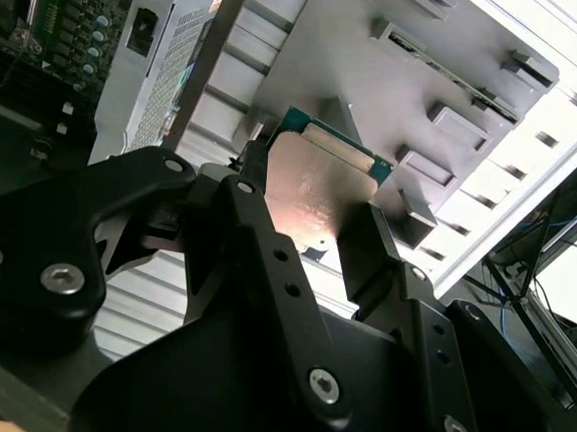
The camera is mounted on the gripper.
<question>Roughly how far is the spot at <540, 315> from the spot at <357, 39> in the actual scene? Give it in centimeters. Digits only.</question>
<answer>112.6</answer>
<question>Now find how far the cpu at <323, 190> is from the spot at <337, 103>. Give it in centimeters. Digits only.</question>
<answer>21.9</answer>
<question>Would you say the cpu at <323, 190> lies more than 26 cm from where the camera is? Reply YES or NO.</question>
<answer>NO</answer>
<question>Am I right that the spot at <357, 39> is closer to the camera than the spot at <540, 315>, or not? Reply YES or NO.</question>
<answer>YES</answer>
<question>Is it the spot at <337, 103> or the spot at <515, 321> that's closer to the camera?</question>
<answer>spot at <337, 103></answer>
<question>What's the camera's distance to the spot at <289, 85>? Give it in centimeters. Digits only.</question>
<answer>35.0</answer>
